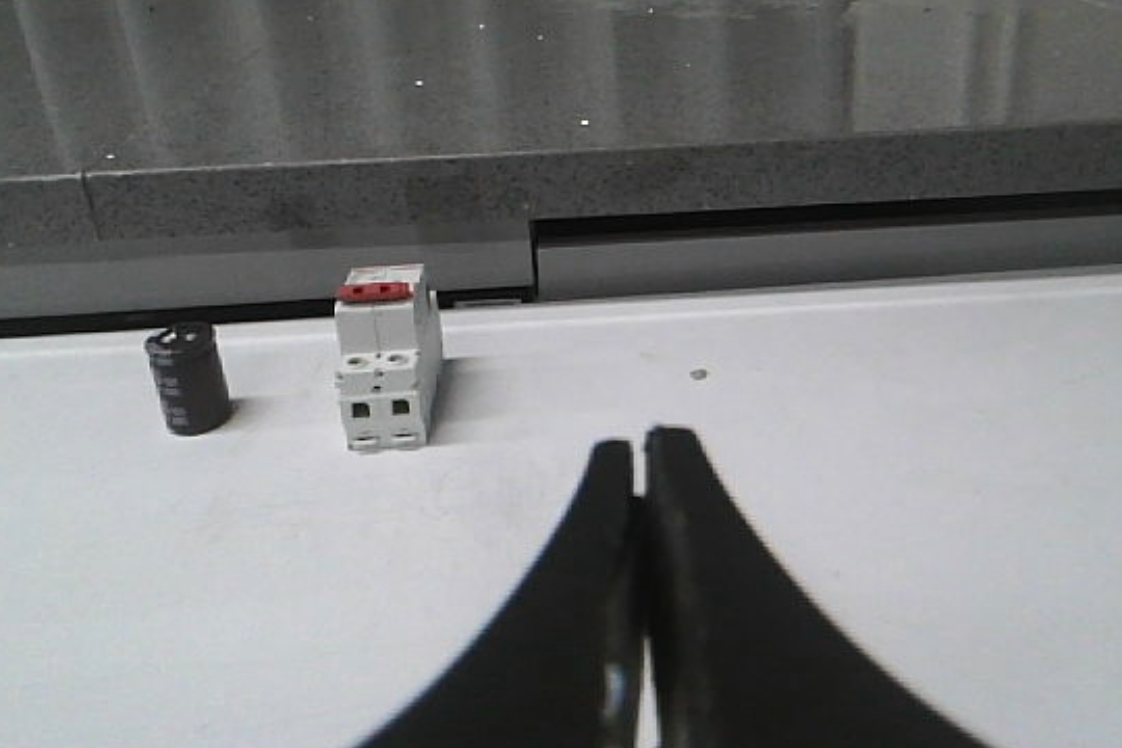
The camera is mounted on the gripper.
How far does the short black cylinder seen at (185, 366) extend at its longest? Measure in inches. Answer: Around 2.1 inches
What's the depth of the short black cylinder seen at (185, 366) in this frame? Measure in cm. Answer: Around 47.1 centimetres
